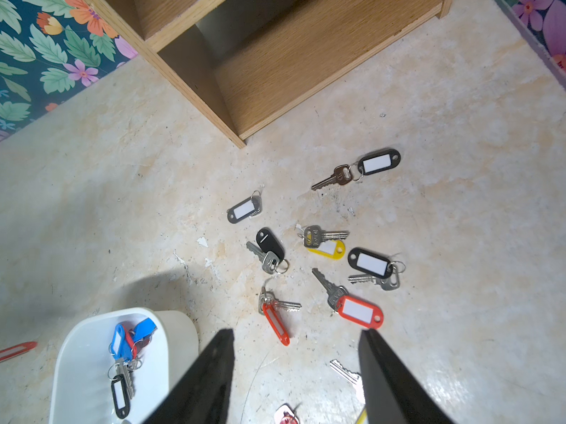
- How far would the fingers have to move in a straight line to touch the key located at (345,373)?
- About 19.7 cm from the key located at (345,373).
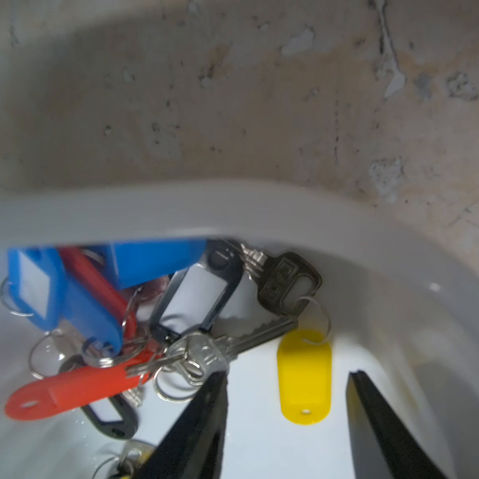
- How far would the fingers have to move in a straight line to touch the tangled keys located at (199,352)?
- About 3.6 cm from the tangled keys located at (199,352).
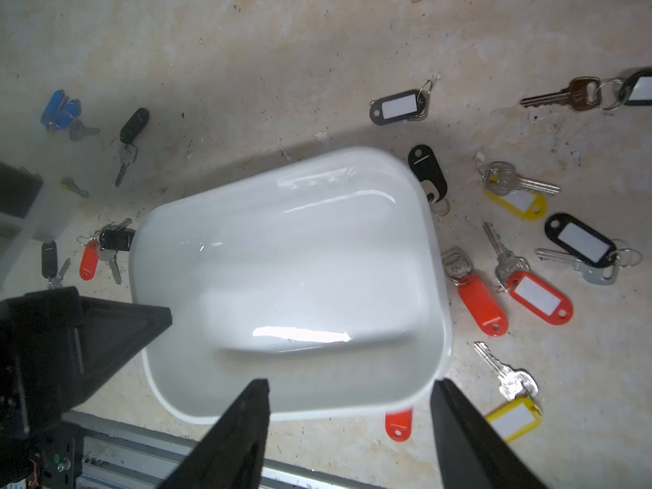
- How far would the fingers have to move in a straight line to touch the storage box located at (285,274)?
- About 17.7 cm from the storage box located at (285,274).
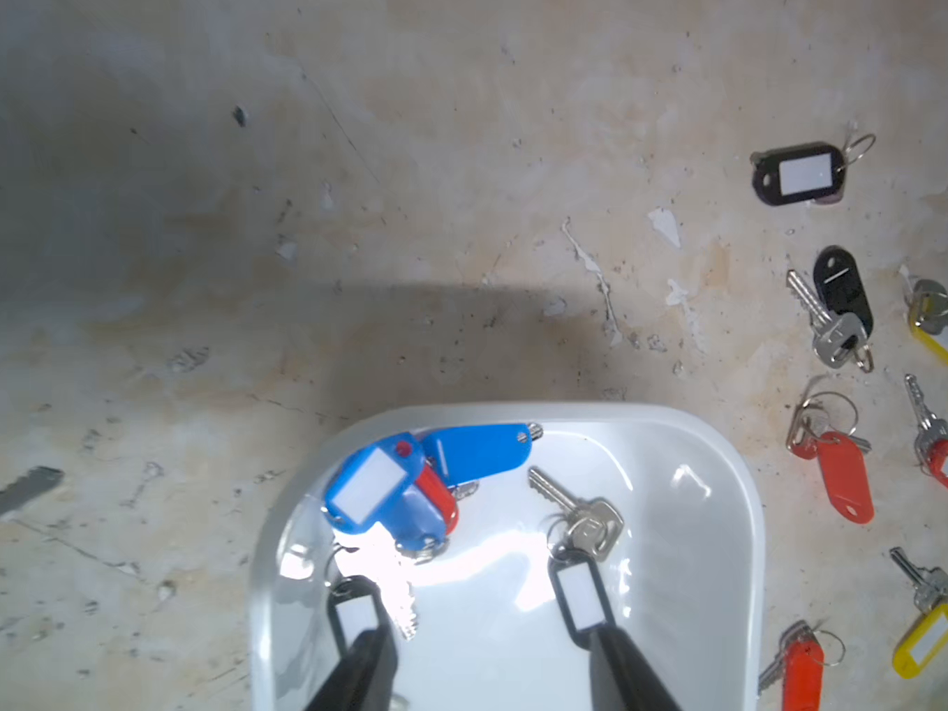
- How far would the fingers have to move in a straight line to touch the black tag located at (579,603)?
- About 13.2 cm from the black tag located at (579,603).
